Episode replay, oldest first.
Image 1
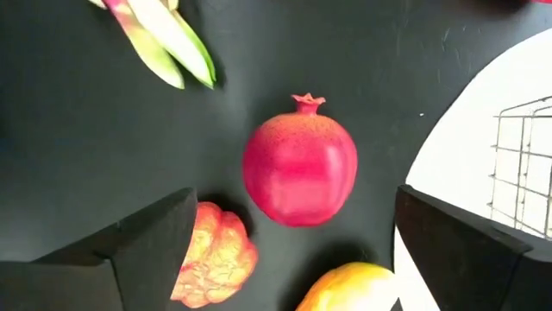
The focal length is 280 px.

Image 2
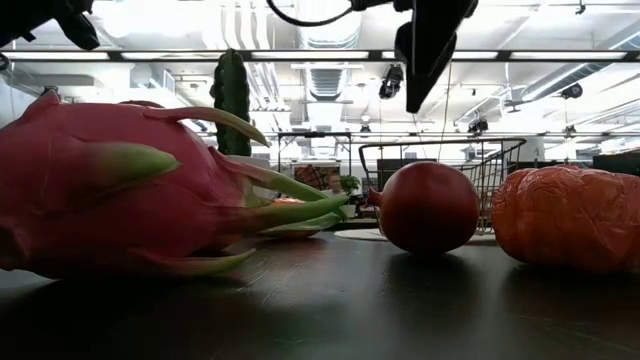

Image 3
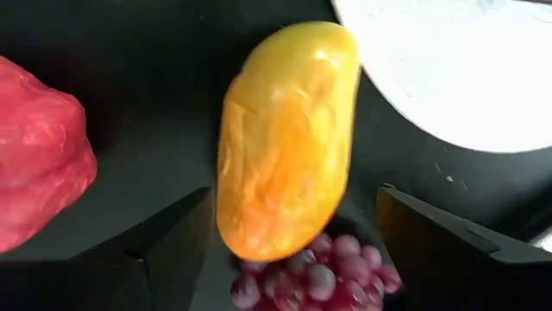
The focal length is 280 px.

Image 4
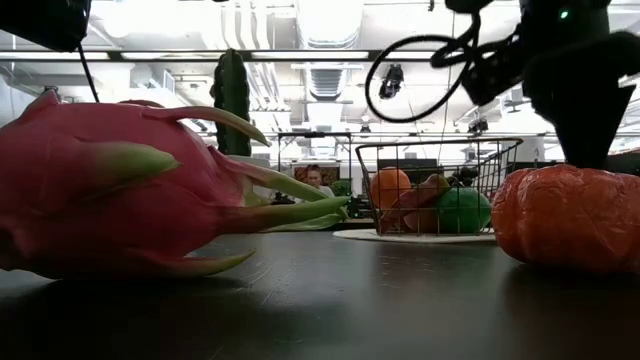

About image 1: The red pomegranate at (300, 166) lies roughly 63 mm from the fingertips.
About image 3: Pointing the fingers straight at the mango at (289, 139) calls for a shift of 4 mm left and 20 mm up.
